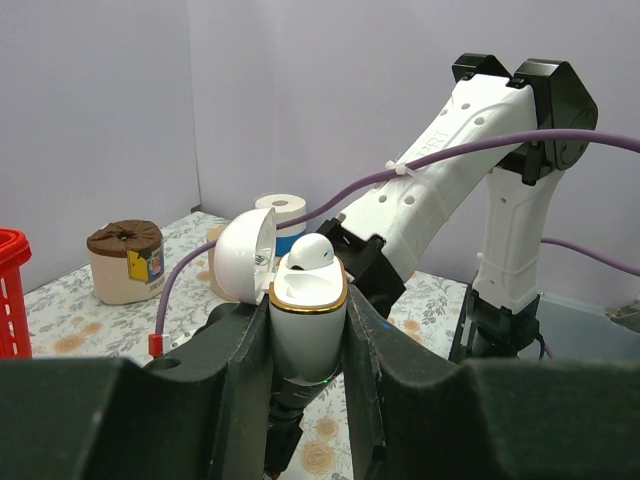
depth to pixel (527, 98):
31 cm.
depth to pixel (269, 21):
82 cm.
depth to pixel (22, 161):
67 cm.
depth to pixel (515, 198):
41 cm.
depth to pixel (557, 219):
73 cm.
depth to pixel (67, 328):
62 cm.
